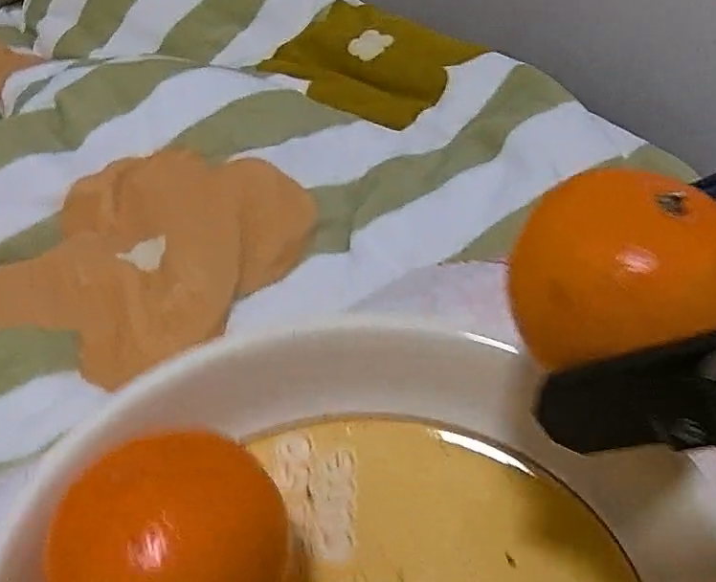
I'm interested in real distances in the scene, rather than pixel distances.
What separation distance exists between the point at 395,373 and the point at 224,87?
0.54 m

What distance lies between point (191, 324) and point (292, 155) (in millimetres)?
194

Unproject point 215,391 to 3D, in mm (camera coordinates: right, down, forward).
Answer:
(-40, 29, 200)

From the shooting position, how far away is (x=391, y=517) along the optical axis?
193mm

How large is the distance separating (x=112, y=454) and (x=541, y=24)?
3.102ft

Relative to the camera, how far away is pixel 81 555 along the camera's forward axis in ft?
0.46

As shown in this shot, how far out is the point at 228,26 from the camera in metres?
0.85

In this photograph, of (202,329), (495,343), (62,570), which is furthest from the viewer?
(202,329)

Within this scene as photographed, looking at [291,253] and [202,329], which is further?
[291,253]

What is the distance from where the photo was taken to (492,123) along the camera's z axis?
2.067 feet

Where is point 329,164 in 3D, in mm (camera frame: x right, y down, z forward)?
(-22, -111, 622)

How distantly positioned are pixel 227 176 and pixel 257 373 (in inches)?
16.63

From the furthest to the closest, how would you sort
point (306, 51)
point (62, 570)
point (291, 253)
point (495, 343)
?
point (306, 51), point (291, 253), point (495, 343), point (62, 570)

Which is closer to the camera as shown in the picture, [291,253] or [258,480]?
[258,480]

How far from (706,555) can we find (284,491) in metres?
0.12

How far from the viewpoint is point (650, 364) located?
0.11 m

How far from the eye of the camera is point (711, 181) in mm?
157

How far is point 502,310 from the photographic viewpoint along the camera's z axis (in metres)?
0.26

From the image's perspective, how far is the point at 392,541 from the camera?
18.8cm

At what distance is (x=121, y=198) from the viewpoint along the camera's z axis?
599 mm

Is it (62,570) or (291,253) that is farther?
(291,253)

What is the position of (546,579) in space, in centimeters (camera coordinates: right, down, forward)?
(5.4, 7.5, 17.9)

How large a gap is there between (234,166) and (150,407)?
443mm
